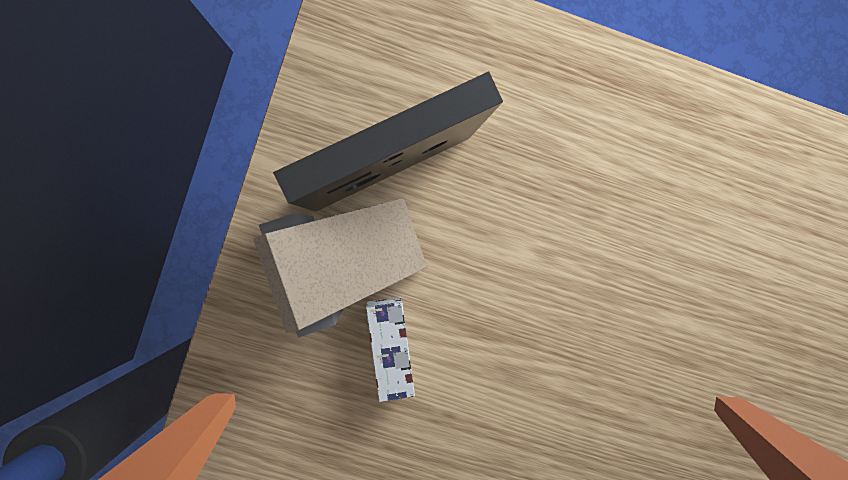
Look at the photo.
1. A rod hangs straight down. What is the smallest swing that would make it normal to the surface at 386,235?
~52°
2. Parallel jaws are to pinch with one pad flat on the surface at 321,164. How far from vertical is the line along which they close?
~0°
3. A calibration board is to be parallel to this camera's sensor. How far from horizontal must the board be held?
~5°
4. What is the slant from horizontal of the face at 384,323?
~0°
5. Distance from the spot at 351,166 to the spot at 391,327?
~20.7 cm
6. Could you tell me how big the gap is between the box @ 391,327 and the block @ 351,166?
~12.3 cm
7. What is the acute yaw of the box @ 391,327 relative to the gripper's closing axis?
~82°
